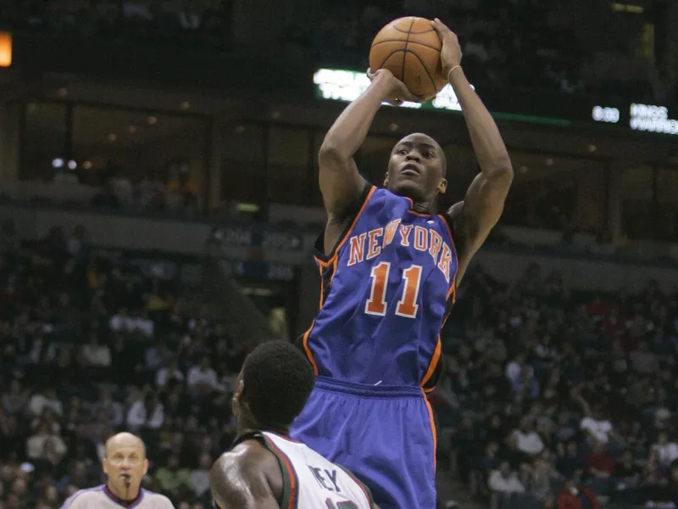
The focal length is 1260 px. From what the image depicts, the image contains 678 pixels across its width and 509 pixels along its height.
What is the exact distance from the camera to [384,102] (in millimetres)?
4793

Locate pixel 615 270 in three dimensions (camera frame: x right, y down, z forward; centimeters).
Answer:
(528, 30, 2400)

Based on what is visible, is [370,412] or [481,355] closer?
[370,412]

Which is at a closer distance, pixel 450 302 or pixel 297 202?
pixel 450 302

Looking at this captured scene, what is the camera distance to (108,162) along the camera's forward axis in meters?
23.4

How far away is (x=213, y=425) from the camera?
15266 millimetres

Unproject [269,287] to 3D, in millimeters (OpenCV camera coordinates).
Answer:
(-1233, 582, 22469)

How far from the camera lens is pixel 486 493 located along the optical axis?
1617cm

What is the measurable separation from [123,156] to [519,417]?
1018cm

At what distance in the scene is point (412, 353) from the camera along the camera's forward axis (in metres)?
4.50

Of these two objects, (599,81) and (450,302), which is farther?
(599,81)

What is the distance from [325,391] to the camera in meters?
4.49

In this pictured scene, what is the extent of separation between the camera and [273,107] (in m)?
23.9

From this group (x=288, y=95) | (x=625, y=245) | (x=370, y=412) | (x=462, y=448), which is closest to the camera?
(x=370, y=412)

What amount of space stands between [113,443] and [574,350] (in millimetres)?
14039

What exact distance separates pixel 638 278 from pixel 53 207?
11080mm

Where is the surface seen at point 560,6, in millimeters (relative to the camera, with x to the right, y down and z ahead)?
(4525, -5061, 25703)

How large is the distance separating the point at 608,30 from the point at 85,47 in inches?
476

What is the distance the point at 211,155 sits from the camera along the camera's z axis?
2427cm

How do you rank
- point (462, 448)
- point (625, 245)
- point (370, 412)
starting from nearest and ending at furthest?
point (370, 412) < point (462, 448) < point (625, 245)

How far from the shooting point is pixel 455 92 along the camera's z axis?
4.66 meters

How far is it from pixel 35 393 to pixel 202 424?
2051mm

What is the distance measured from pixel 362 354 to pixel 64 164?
759 inches
